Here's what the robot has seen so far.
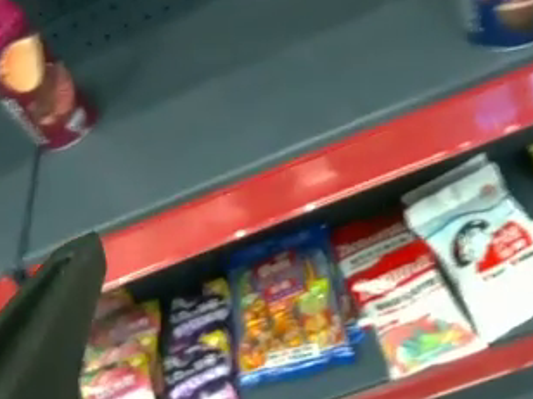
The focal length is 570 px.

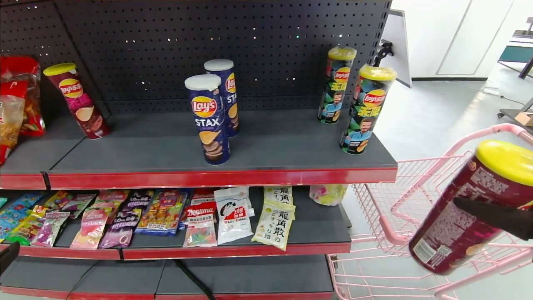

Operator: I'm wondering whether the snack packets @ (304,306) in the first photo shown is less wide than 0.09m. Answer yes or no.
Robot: No
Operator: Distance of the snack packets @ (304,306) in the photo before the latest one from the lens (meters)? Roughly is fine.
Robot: 0.81m
